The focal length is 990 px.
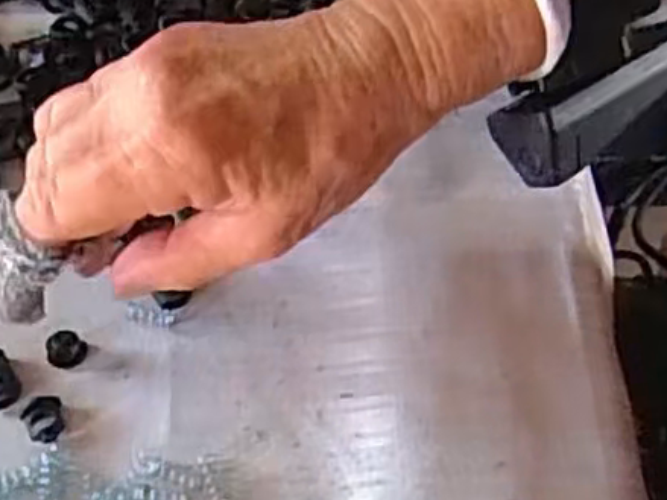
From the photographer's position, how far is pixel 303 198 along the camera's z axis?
287mm

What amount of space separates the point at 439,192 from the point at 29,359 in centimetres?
15.4

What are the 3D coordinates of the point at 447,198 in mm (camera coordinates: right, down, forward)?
(42, -19, 358)

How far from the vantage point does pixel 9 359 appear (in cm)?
33.8

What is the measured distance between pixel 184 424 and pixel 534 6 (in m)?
0.172

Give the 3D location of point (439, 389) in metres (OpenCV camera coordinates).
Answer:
(0.034, 0.045, 0.317)

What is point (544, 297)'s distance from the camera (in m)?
0.337

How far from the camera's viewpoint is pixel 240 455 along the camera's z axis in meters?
0.320

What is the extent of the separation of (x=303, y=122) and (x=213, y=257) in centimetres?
5.4

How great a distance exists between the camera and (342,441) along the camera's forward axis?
1.042 ft

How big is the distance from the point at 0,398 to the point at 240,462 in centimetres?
8.2

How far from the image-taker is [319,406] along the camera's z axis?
326 millimetres

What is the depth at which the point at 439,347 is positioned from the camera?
0.324 m

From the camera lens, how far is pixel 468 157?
1.203 ft

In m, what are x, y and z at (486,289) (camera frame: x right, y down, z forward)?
(0.053, 0.014, 0.336)

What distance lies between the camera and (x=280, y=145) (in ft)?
0.905

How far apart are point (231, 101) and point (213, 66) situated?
0.053ft
